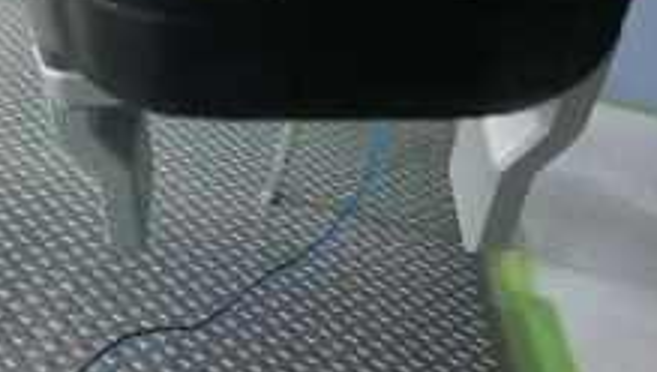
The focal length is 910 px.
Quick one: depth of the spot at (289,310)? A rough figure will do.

I'd estimate 68 cm.

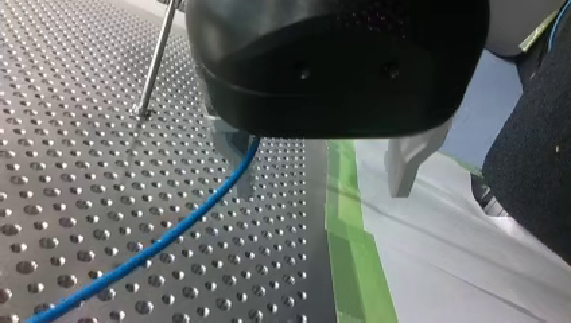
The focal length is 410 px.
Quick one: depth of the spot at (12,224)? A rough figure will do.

I'd estimate 22 cm.

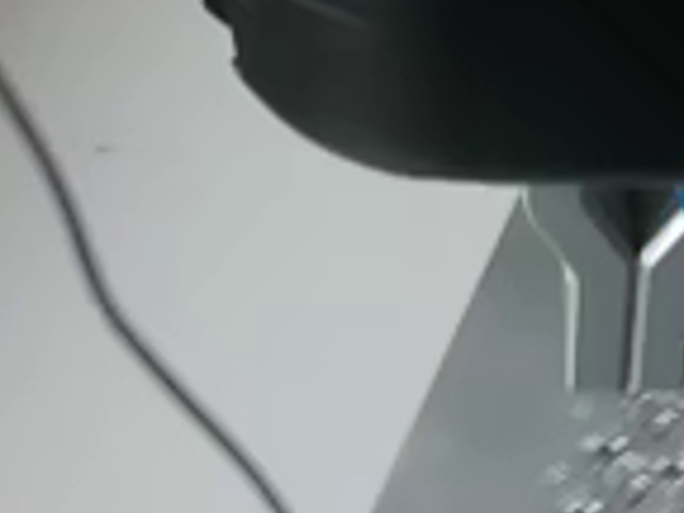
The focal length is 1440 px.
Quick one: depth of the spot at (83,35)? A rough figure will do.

I'd estimate 162 cm.

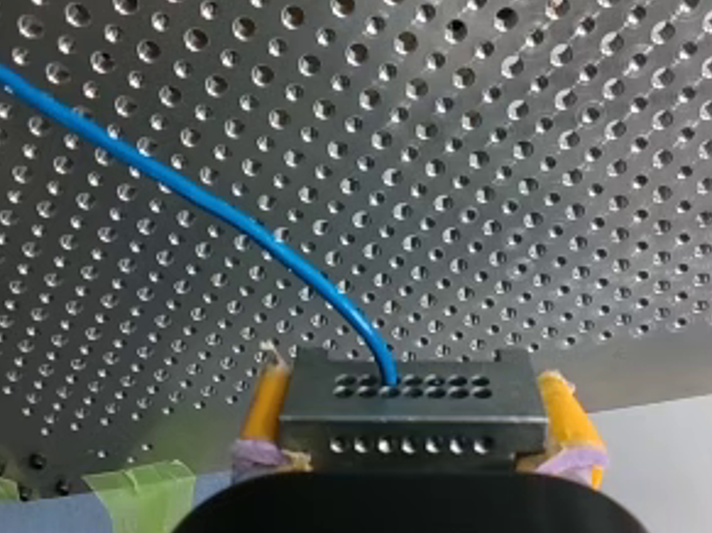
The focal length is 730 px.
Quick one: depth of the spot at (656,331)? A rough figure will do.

I'd estimate 40 cm.

